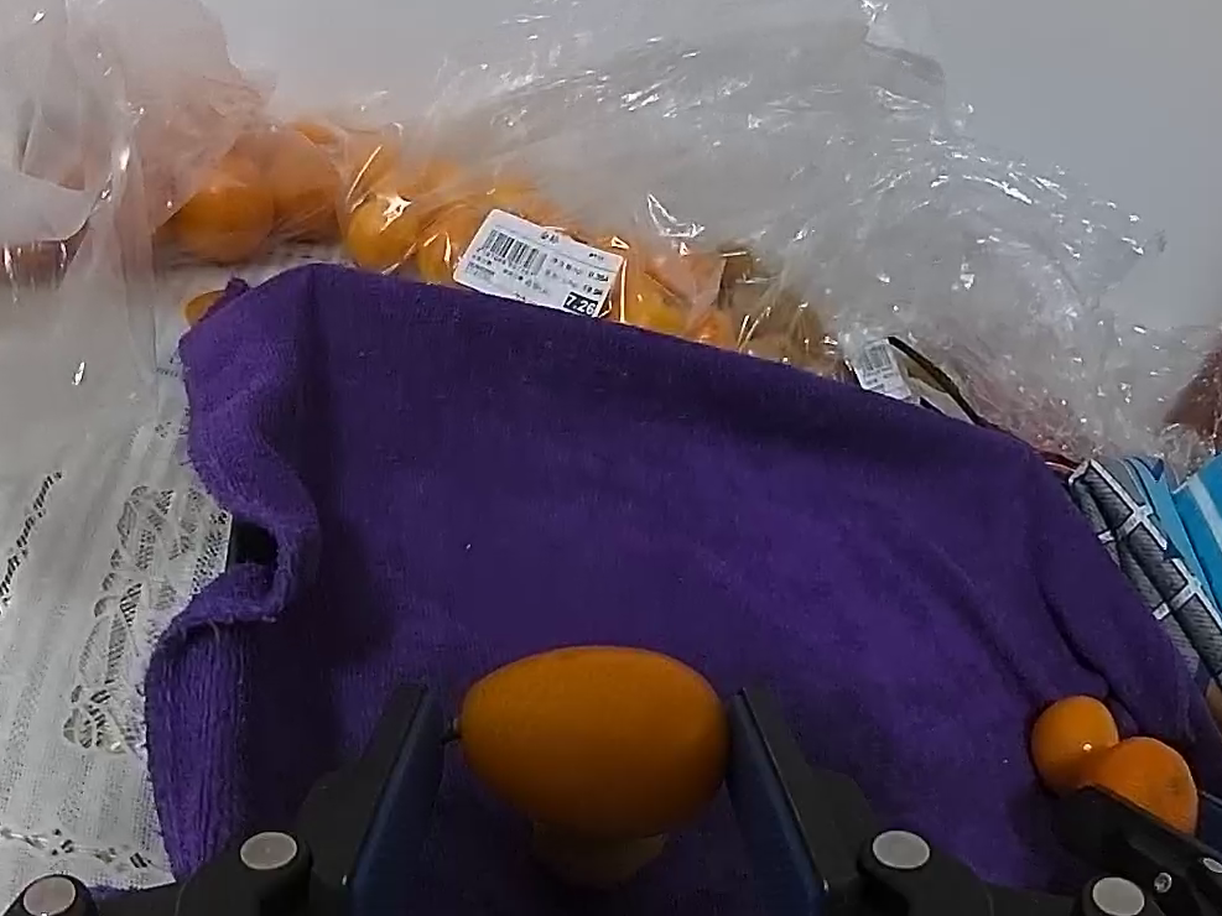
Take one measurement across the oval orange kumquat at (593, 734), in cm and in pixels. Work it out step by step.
Physical size ≈ 2.9 cm
Edge pixels: (593, 646), (593, 836)
Size in the image = 836 − 646 = 190 px
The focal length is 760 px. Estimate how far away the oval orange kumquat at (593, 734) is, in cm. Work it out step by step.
Distance from the camera = focal length × physical size / size in the image = 760 × 2.9 / 190 = 11.6 cm
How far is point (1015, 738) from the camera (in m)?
0.215
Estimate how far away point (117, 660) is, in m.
0.137
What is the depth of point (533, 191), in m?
0.292
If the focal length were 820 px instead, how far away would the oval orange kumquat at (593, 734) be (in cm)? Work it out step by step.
Distance from the camera = focal length × physical size / size in the image = 820 × 2.9 / 190 = 12.5 cm
